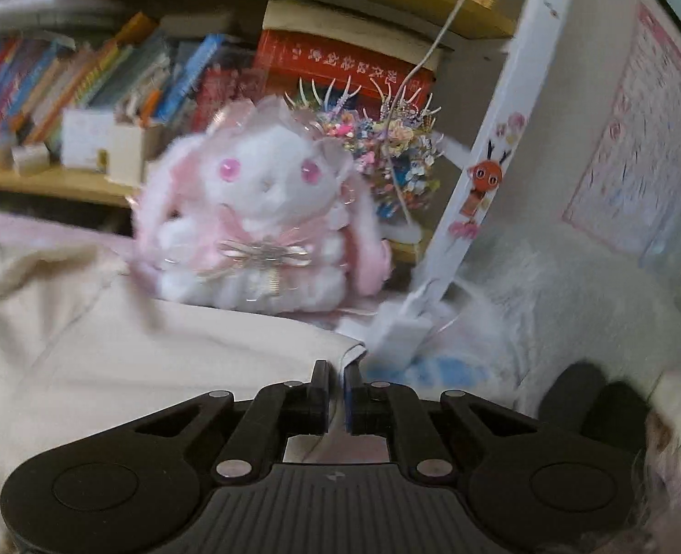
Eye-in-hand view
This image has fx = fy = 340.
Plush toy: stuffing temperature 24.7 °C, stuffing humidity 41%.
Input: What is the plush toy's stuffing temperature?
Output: 24.7 °C
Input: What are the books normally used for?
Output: Books are normally used for reading and learning.
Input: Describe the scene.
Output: A white and pink plush rabbit with a shiny bow sits in front of a shelf filled with books and a colorful, flowery decoration. Pale beige fabric lies in front of it, and a black two-fingered gripper reaches in from the bottom. On the right are a white post with stickers, a pale wall with a poster, and some dark rounded objects.
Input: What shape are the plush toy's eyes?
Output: Round
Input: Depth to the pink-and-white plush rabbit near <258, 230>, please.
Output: approx. 9.9 inches
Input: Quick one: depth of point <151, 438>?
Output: approx. 2.3 inches
